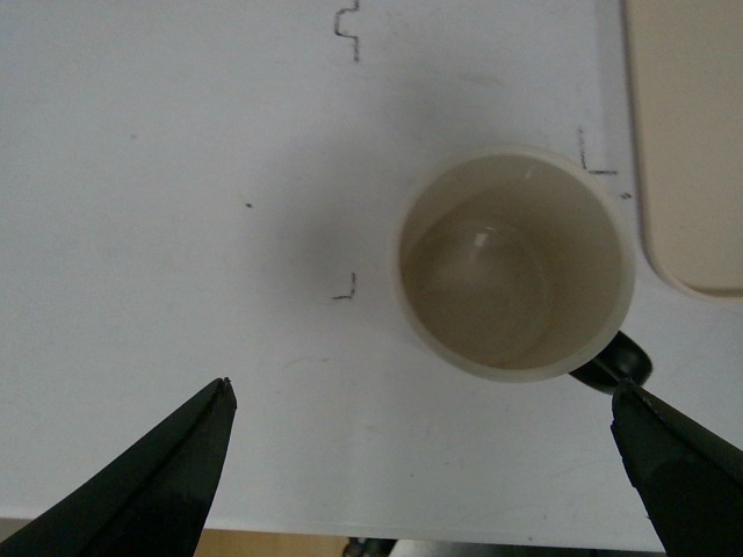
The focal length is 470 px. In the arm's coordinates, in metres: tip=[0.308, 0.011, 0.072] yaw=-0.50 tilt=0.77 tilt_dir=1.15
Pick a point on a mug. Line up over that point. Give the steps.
Mug: pixel (514, 266)
Spot straight below the gripper: (403, 392)
Offset right in the image ≈ 0.063 m
Offset up in the image ≈ 0.070 m
Image right, in the arm's axes = (cos(yaw), sin(yaw)) = (cos(-0.50), sin(-0.50)) = (0.878, -0.479)
Image up, in the arm's axes = (-sin(yaw), cos(yaw)) = (0.479, 0.878)
Move = offset right × image right + offset up × image up = 0.063 × (0.878, -0.479) + 0.070 × (0.479, 0.878) = (0.089, 0.031) m
New position = tip + move = (0.308, 0.011) + (0.089, 0.031) = (0.397, 0.042) m
Length of the move = √(0.089² + 0.031²) = 0.094 m
Lined up before moving (within 0.02 m)? 0.094 ≥ 0.02, so no
